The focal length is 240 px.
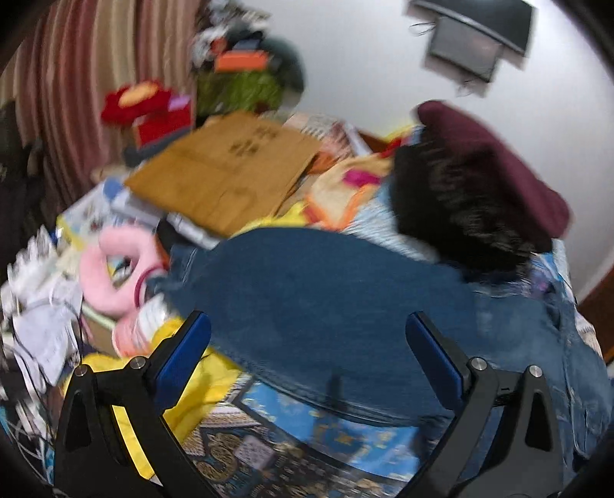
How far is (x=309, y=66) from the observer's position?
119.3cm

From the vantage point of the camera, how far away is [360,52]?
101.8 centimetres

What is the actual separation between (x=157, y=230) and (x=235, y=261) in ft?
0.72

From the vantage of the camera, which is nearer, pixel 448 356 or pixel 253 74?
pixel 448 356

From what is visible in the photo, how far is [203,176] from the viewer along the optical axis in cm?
43.2

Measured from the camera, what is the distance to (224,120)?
0.63m

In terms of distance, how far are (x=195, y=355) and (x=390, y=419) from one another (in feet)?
0.55

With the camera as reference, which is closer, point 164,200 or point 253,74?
point 164,200

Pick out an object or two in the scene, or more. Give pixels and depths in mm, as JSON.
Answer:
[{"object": "wooden lap tray", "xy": [226, 164], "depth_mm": 474}, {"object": "pink neck pillow", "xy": [115, 268], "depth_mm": 338}]

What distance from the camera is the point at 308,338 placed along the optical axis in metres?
0.19

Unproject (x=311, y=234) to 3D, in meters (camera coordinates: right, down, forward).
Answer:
(0.004, -0.013, 0.249)

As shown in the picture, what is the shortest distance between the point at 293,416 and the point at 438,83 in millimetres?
1542

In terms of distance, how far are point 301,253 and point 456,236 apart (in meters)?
0.22

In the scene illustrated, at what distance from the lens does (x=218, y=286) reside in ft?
0.78

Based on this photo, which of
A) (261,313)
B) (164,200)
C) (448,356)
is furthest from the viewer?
(164,200)

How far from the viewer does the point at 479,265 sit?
287 mm

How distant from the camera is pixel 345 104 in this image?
4.230 ft

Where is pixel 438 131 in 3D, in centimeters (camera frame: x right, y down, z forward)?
(18.0, -15.9, 25.9)
